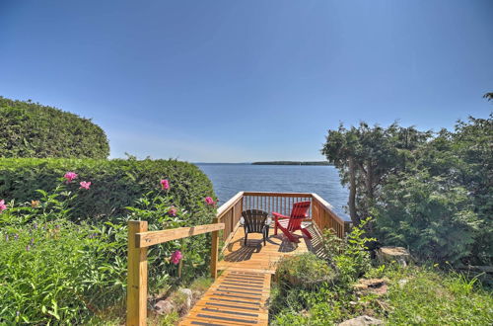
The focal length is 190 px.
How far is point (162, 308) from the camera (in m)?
2.049
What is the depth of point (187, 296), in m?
2.365
